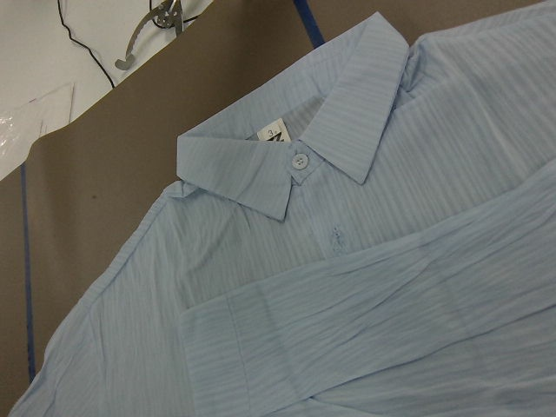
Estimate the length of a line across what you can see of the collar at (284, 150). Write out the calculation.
Real span ~ 17.0 cm
Edge pixels: (217, 194), (400, 76)
Span in pixels = sqrt((400 - 217)**2 + (194 - 76)**2) = 218 px
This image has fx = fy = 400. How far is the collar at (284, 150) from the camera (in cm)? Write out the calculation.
Distance from the camera = focal length * real span / span in pixels = 400 * 17.0 / 218 = 31.2 cm
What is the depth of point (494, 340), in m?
0.219
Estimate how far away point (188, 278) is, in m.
0.335
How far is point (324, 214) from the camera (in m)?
0.289
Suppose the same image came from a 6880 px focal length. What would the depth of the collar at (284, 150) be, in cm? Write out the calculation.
Distance from the camera = focal length * real span / span in pixels = 6880 * 17.0 / 218 = 536.5 cm
